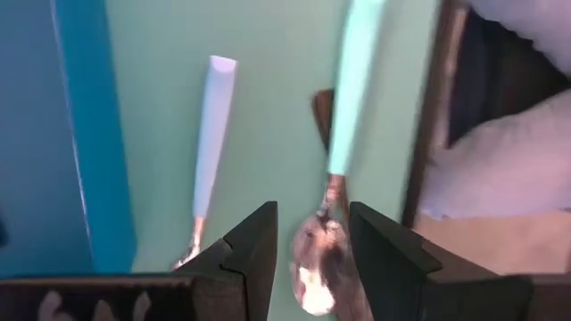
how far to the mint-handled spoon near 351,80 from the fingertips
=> 9.7 cm
